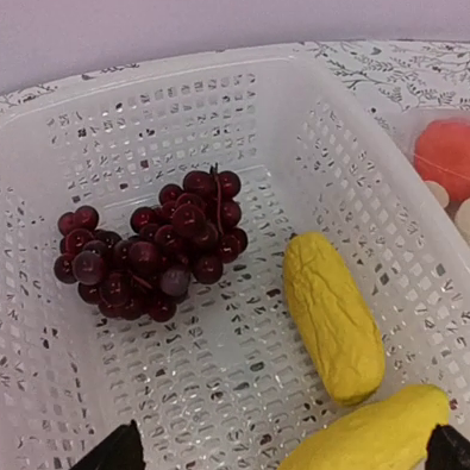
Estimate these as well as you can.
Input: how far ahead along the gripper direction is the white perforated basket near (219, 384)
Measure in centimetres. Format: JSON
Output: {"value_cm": 12.9}
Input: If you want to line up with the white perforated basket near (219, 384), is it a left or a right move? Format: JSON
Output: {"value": "left"}
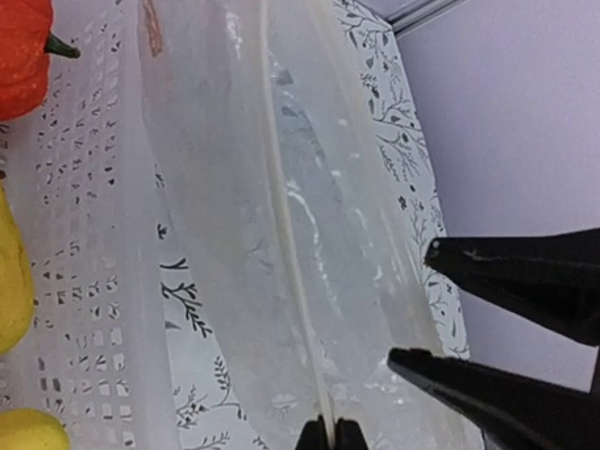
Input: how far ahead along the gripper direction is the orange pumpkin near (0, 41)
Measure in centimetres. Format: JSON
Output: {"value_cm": 11.3}
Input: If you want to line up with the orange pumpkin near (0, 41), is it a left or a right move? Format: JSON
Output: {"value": "left"}
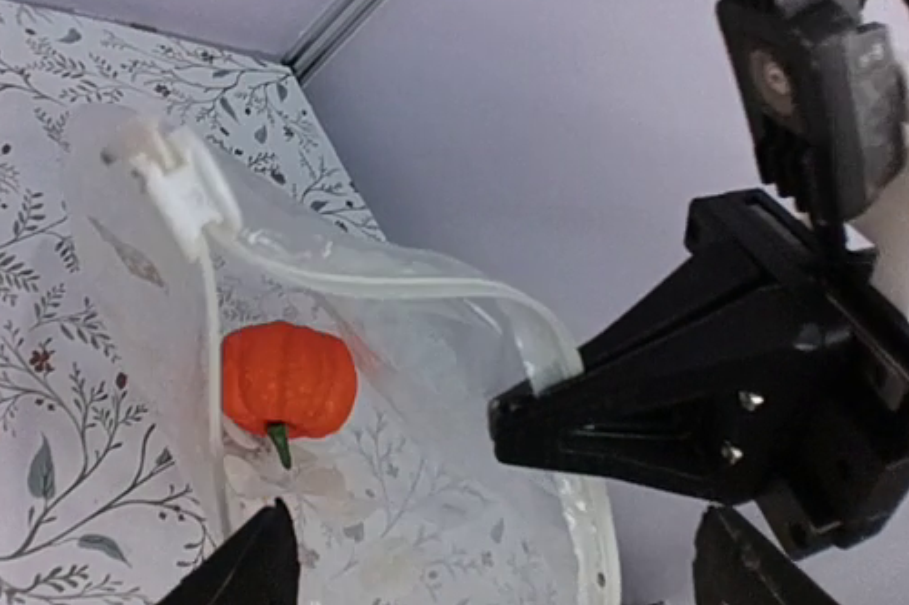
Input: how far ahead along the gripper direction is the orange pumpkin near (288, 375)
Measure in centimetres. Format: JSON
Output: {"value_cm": 16.8}
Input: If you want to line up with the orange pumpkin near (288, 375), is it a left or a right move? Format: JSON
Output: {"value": "left"}
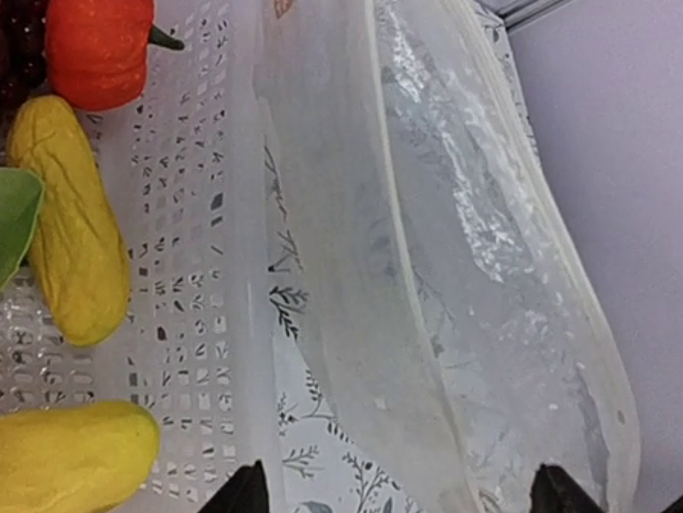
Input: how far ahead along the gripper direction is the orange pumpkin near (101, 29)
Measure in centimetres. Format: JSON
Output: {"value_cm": 15.6}
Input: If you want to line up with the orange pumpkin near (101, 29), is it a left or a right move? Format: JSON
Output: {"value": "left"}
